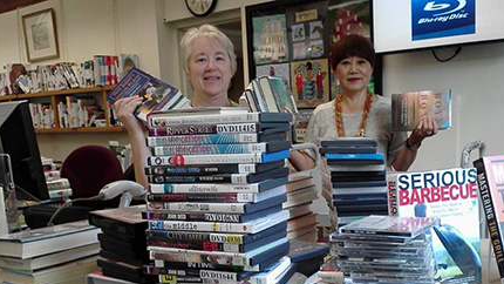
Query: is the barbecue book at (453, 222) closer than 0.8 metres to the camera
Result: no
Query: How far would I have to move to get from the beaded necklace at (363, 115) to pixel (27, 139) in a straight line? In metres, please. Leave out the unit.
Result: 1.06
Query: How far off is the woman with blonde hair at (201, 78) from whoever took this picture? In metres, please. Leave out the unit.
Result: 2.01
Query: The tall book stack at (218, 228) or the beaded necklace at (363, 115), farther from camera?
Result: beaded necklace
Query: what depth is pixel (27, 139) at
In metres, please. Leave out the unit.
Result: 2.01
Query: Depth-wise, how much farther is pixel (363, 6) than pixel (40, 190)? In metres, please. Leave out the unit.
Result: 1.19
